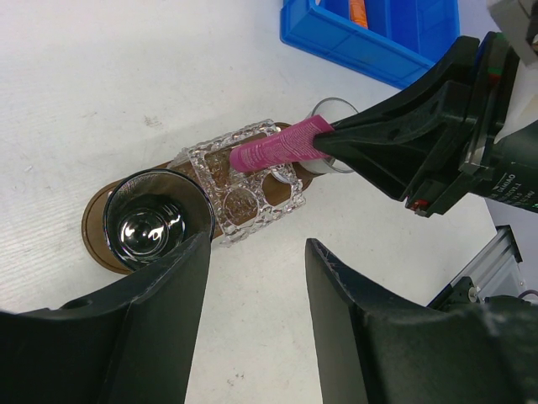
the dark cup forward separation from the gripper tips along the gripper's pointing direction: 10.4 cm.
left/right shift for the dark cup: 9.5 cm to the left.
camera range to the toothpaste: 27.8 cm.
